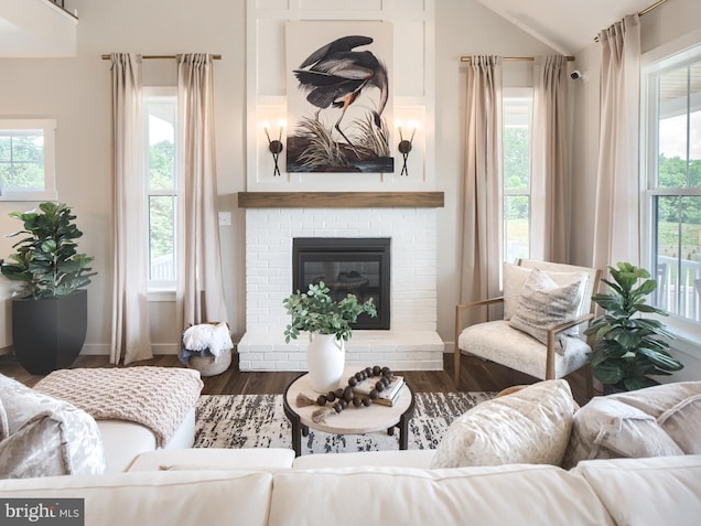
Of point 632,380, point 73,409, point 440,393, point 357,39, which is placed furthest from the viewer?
point 357,39

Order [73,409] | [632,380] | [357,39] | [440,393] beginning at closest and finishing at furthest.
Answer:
[73,409]
[632,380]
[440,393]
[357,39]

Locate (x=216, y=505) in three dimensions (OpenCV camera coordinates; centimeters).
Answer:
(-22, 40, 73)

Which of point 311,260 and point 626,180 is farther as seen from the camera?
point 311,260

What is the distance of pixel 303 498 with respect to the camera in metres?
0.74

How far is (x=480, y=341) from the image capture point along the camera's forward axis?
9.83 feet

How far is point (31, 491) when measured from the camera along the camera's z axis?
755 millimetres

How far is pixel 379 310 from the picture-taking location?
3777 mm

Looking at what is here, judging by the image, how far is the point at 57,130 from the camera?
12.3ft

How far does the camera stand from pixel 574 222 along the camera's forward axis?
12.4ft

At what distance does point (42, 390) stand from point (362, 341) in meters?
2.20

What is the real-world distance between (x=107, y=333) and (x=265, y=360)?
154 centimetres

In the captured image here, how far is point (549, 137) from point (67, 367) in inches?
172

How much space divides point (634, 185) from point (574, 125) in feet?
3.66

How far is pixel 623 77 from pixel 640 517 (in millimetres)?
3021

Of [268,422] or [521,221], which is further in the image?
[521,221]

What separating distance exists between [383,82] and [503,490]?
11.3 feet

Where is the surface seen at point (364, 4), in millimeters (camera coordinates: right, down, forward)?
(115, -2158, 3641)

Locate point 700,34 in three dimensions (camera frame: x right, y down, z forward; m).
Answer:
(1.95, -1.27, 2.42)

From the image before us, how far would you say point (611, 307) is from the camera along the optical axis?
101 inches

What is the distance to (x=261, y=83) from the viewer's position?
369cm

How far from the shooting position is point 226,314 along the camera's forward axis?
12.5ft
